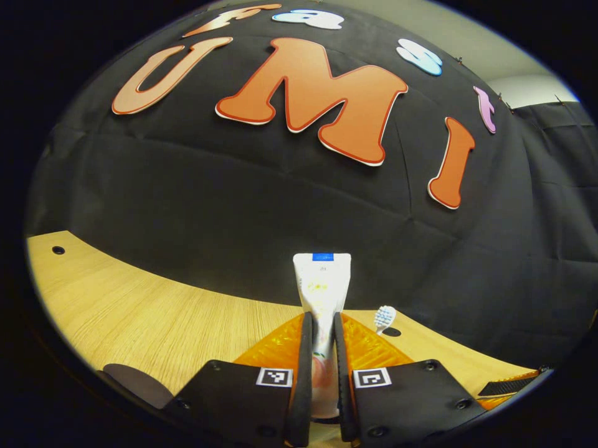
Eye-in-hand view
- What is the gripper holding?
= A white tube
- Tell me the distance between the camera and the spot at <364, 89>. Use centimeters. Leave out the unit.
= 31.9
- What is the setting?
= A light wooden table stands in front of a black cloth backdrop with large letters on it.
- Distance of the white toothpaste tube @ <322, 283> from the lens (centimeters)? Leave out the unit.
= 14.2
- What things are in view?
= White tube, toothbrush head, wooden table, black cloth, colourful letters, gripper with square markers
